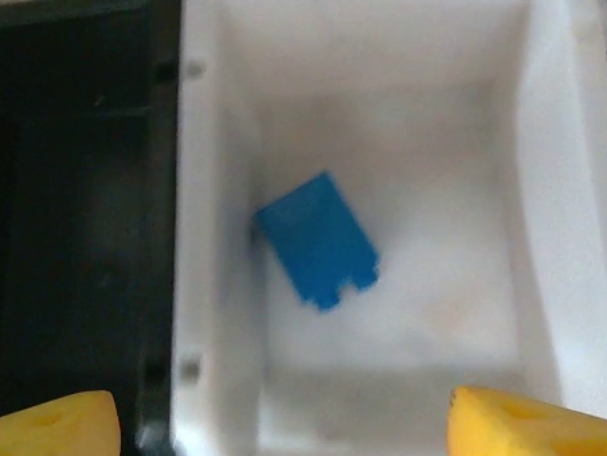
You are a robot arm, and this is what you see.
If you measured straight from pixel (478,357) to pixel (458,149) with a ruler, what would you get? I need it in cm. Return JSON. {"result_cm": 8.3}
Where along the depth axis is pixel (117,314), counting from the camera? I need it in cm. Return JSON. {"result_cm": 22.5}
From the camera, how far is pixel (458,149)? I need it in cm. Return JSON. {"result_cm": 22.0}
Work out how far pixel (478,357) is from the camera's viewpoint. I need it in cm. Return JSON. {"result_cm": 20.5}
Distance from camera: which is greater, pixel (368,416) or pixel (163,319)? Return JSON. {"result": "pixel (368,416)"}
